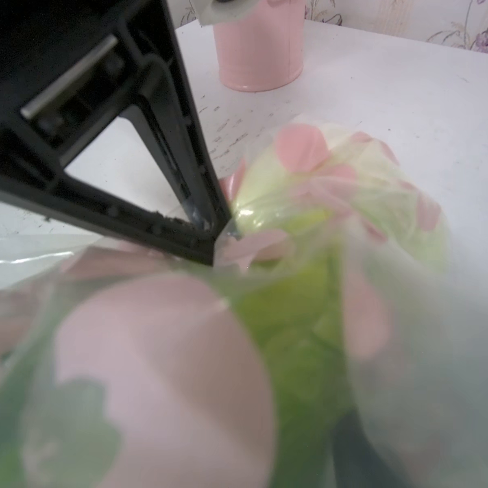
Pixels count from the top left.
left or right to line up w/ the pink can at (257, 43)?
Answer:
right
How far should I advance the hand so its fingertips are level with the pink can at (257, 43) (inches)? Leave out the unit.
Answer:
9.6
